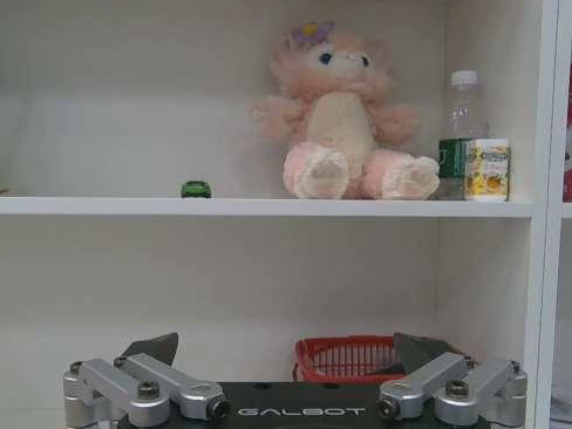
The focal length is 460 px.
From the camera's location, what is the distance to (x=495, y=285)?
2.067 feet

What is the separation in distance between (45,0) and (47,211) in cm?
40.5

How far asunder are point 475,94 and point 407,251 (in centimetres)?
27.1

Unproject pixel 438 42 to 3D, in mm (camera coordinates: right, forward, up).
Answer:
(250, 785, 282)

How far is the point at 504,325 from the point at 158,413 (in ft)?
1.90

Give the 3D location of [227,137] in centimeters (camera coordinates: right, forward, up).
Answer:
(-9.4, 74.6, 12.2)

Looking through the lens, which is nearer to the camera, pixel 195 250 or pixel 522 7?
pixel 522 7

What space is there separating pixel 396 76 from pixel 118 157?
0.47 m

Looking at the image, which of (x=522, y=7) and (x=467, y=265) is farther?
(x=467, y=265)

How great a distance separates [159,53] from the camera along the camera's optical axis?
2.387 feet

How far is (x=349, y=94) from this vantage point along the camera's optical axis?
658 millimetres

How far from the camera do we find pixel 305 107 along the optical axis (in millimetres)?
666

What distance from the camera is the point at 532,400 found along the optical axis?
0.57 m

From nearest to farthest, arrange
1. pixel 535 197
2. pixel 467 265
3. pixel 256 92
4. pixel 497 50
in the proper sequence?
pixel 535 197, pixel 497 50, pixel 467 265, pixel 256 92

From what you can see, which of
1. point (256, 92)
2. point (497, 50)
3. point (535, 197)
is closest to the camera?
point (535, 197)

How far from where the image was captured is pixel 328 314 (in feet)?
2.55

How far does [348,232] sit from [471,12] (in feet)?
1.24

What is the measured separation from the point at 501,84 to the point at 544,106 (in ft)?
0.29

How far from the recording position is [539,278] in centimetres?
56.3

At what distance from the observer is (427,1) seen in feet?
2.54

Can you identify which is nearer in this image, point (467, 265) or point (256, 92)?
point (467, 265)

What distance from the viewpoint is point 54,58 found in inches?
27.84

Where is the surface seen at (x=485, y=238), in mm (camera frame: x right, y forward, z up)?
(277, 655, -34)
